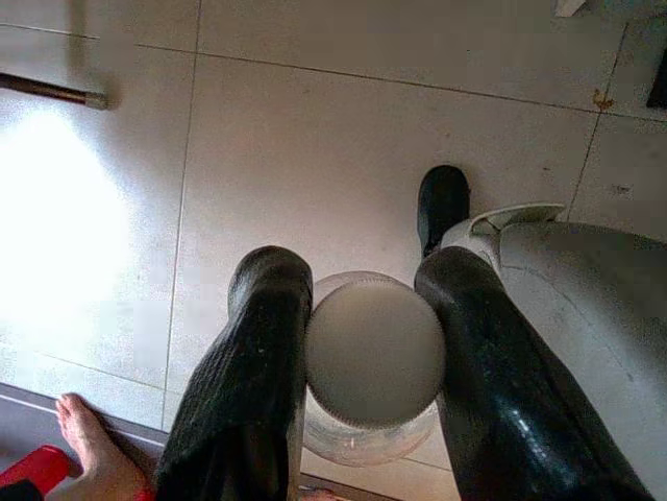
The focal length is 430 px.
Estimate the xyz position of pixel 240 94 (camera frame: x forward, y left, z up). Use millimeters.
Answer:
(647, 148, 232)

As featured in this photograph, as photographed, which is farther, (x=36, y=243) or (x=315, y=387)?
(x=36, y=243)

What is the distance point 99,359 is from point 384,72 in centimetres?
70.6

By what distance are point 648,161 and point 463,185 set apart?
23.7cm

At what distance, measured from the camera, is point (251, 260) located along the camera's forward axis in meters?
0.098

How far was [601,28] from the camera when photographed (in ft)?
1.799

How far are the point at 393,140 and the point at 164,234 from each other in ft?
1.348

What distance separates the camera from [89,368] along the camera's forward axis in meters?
0.797

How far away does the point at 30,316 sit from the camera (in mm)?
811

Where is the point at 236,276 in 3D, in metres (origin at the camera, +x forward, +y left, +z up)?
(0.102, 0.024, -0.007)

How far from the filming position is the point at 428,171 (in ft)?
2.009

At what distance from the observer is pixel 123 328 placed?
77.0 centimetres

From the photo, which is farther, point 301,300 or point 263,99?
point 263,99

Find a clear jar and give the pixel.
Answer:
(375, 365)

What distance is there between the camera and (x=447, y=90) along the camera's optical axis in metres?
0.594

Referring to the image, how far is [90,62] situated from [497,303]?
80.9 centimetres

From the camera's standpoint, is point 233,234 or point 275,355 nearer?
point 275,355

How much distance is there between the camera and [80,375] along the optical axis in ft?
2.640
